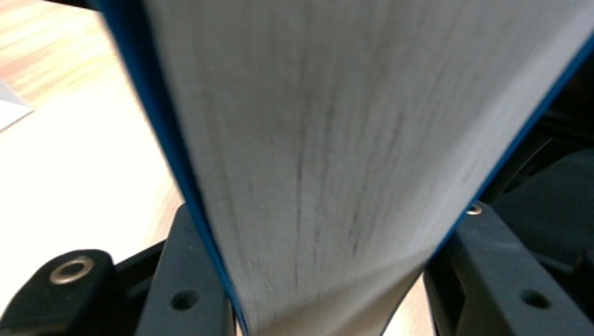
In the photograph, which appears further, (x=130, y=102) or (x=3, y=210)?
(x=130, y=102)

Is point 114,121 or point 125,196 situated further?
point 114,121

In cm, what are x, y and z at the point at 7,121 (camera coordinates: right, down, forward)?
(-24.5, -4.0, 25.6)

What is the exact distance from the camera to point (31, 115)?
0.268 metres

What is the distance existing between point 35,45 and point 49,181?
0.242 meters

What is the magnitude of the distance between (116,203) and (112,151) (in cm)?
5.9

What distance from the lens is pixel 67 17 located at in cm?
42.3

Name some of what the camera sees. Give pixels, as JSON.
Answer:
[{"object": "book", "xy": [336, 154]}]

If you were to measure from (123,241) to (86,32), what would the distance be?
34.8 cm

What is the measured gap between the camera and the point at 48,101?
28.6 centimetres

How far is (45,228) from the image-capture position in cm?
19.3

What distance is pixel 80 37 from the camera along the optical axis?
0.388 meters

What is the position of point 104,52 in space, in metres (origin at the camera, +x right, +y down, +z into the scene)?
(-0.235, -0.142, 0.368)

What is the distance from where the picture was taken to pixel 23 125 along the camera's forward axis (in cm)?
25.7

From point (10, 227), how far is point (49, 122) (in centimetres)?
11.3

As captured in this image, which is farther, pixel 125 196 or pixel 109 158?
pixel 109 158

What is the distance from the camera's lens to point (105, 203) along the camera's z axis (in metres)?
0.214

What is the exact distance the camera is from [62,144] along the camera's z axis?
0.248 meters
